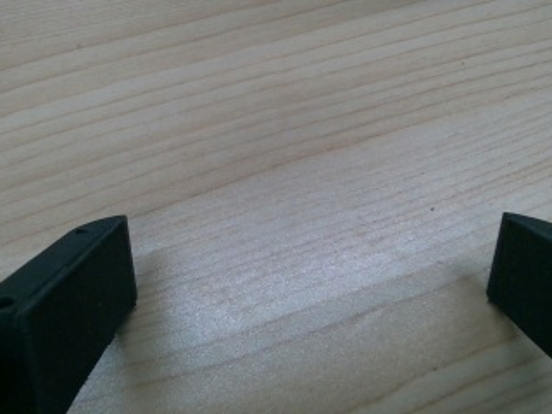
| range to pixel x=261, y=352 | 0.122 m |
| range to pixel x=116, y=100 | 0.170 m |
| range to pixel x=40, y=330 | 0.063 m |
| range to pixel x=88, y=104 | 0.170 m |
